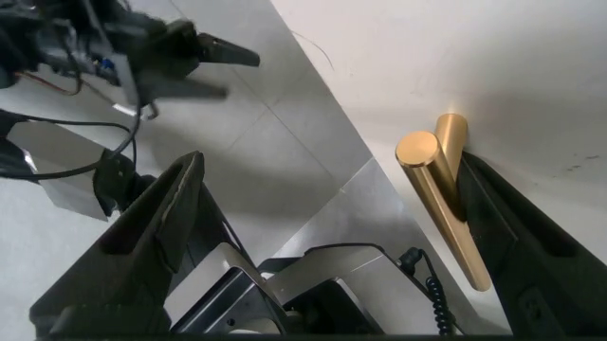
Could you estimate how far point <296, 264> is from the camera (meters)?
0.910 meters.
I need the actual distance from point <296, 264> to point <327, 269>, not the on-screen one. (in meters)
0.092 meters.
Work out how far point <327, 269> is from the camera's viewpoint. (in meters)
0.900 meters.
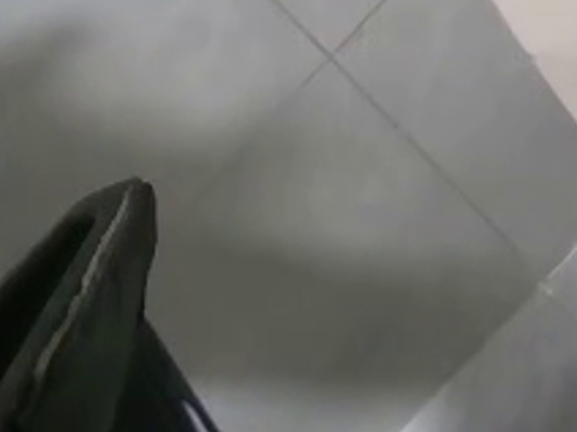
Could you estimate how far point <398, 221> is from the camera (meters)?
0.754 meters.
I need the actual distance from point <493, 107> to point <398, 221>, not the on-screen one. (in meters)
0.126 meters.
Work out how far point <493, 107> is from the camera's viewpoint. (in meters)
0.714 meters.
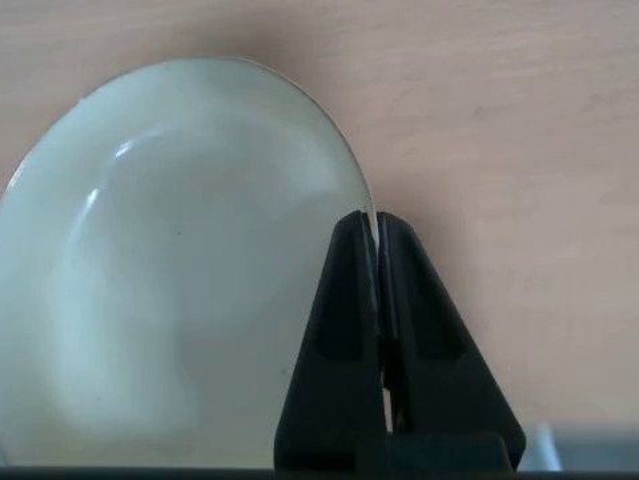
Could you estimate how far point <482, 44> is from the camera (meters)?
0.191 meters.
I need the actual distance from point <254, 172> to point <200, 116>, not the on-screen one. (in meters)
0.032 meters.
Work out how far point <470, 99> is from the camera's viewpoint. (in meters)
0.184 meters.
